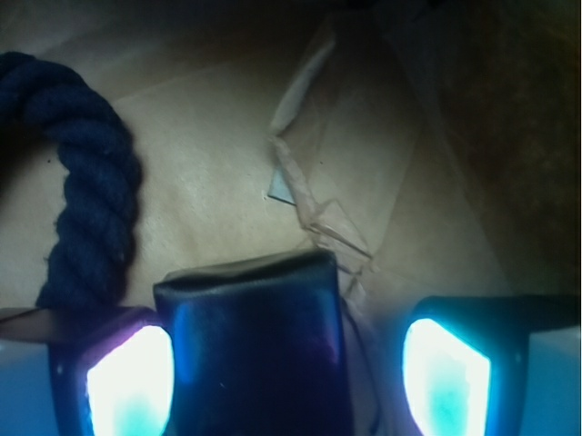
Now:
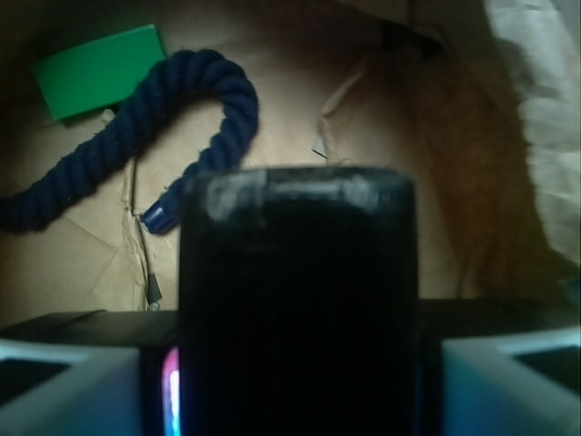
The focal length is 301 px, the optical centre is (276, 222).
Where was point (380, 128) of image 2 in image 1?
[374, 137]
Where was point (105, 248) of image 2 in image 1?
out of view
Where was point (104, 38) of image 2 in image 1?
out of view
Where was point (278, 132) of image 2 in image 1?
[202, 176]
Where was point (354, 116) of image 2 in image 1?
[327, 125]
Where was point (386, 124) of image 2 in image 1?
[383, 130]
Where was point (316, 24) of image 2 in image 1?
out of view
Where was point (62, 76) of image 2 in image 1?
out of view
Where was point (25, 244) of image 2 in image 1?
out of view
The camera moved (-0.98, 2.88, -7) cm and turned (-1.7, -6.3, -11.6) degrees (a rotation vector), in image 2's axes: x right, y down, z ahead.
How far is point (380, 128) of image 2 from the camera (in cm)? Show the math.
Match in image 1: (374, 137)
Lens distortion: small
With the camera's turn undone = (374, 137) rotated by (1.7, 6.3, 11.6) degrees = (430, 149)
Parallax in x = 430 - 380 = 50 px
Pixels from centre = 430 - 276 = 154 px
Depth = (focal length × move right - pixels from centre × move ahead) / parallax = (301 × (-0.98) - 154 × (-7)) / 50 = (-294.98 - (-1078)) / 50 = 783.02 / 50 = 15.7 cm
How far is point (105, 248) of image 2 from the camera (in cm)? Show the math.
Match in image 1: out of view, so can't triangulate
Estimated depth ≈ 15.0 cm
